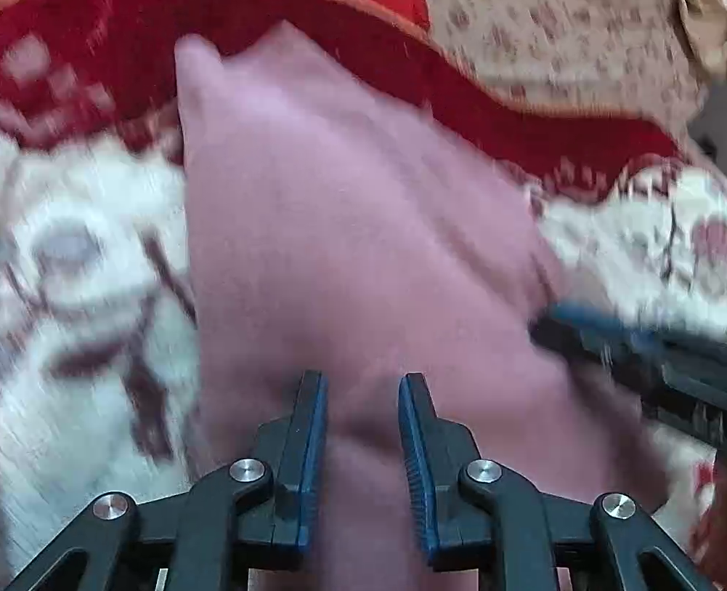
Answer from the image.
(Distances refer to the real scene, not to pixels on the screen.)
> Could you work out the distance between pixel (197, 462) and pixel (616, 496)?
12 centimeters.
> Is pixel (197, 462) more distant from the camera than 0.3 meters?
No.
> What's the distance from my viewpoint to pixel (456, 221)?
20 centimeters.
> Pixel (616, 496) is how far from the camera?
7 centimeters.
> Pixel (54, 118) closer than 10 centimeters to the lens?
No.
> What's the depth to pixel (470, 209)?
22 centimeters.
